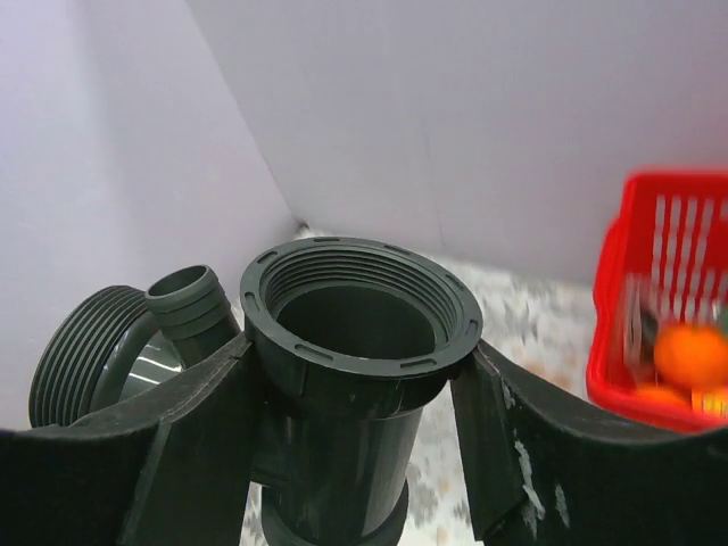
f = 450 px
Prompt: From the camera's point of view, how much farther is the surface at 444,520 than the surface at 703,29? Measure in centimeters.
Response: About 9.1 centimetres

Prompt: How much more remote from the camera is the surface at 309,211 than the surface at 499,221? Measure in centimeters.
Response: About 29.9 centimetres

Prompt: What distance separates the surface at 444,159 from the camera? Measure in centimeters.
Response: About 73.2 centimetres

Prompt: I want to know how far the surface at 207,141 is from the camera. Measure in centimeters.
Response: About 87.4 centimetres

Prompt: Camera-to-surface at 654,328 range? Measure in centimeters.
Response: About 52.2 centimetres

